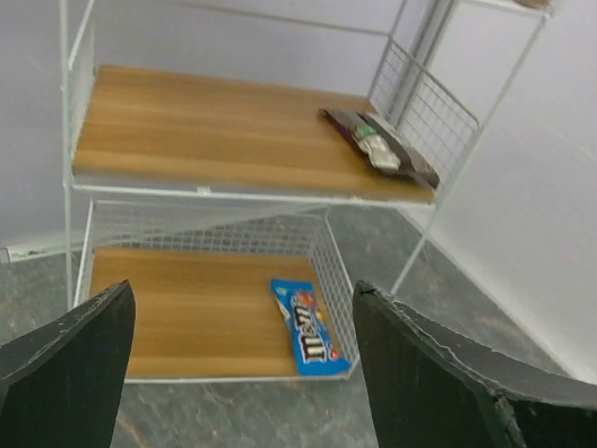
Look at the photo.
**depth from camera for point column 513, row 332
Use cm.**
70.5 cm

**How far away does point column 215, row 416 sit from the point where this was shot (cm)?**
47.9 cm

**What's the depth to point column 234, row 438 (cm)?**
46.8 cm

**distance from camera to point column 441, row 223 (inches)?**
32.9 in

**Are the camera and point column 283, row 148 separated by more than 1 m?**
no

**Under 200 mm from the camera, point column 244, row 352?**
no

